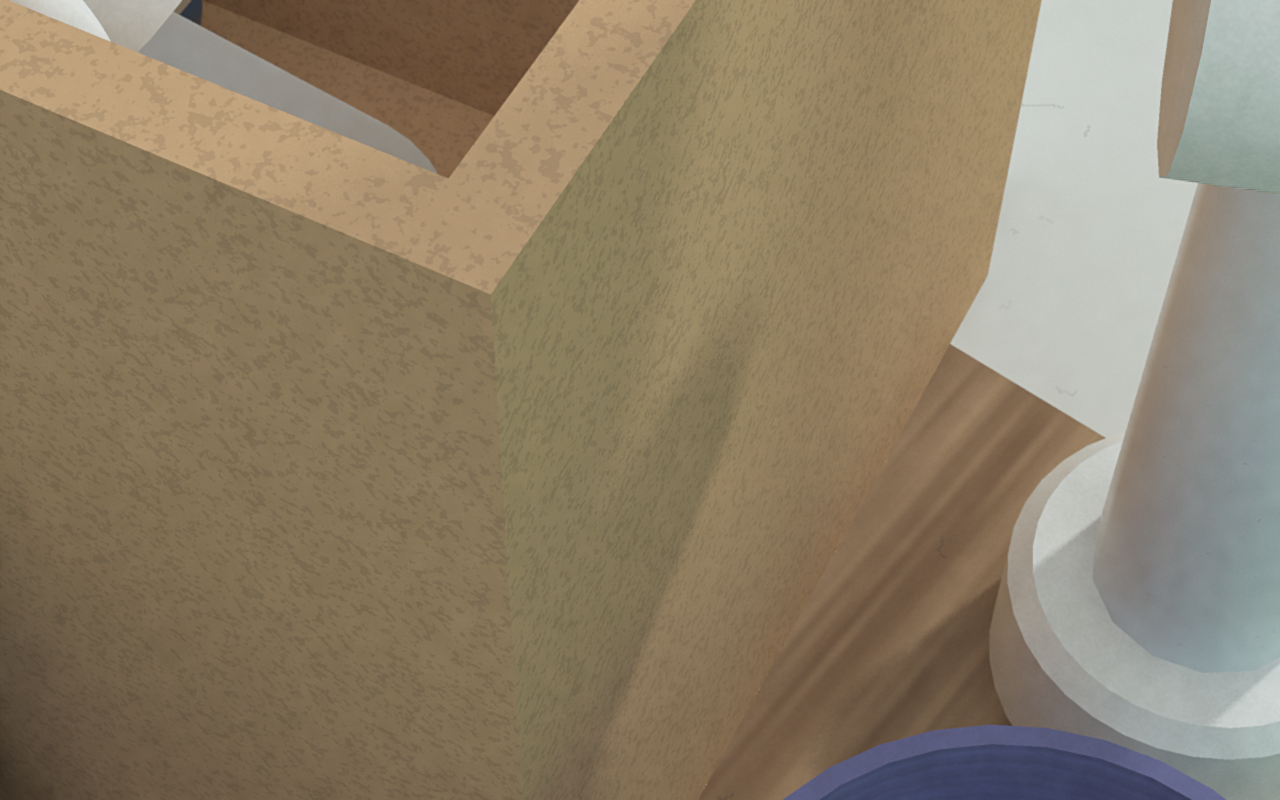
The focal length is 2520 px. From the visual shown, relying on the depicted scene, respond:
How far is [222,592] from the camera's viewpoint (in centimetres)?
34.0

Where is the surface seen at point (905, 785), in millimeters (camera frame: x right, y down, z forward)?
(37, 54, 355)

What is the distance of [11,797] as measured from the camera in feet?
1.480

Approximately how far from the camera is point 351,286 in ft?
0.870

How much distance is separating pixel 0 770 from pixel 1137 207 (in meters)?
0.267

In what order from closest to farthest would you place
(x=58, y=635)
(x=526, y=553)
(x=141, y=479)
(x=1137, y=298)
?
(x=526, y=553) → (x=141, y=479) → (x=58, y=635) → (x=1137, y=298)

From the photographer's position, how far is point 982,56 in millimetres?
439

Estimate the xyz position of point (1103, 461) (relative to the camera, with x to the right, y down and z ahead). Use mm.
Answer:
(86, 11, 467)

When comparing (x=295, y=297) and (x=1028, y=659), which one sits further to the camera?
(x=1028, y=659)

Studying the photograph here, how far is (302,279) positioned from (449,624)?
0.062 meters

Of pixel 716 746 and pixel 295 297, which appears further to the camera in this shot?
pixel 716 746

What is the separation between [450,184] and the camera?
0.262 m

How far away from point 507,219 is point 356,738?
120mm

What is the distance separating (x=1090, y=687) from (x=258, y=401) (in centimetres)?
19.8

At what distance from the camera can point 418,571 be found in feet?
1.009

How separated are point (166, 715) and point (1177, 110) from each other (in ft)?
0.572

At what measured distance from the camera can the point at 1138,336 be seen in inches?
20.81

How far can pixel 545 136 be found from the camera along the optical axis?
266mm

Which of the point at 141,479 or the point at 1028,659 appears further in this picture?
the point at 1028,659

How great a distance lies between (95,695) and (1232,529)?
18.2 cm

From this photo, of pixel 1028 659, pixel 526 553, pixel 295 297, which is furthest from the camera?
pixel 1028 659

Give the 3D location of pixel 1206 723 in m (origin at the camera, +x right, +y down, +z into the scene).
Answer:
(0.098, 0.056, 0.435)

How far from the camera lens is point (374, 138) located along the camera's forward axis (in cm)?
44.4
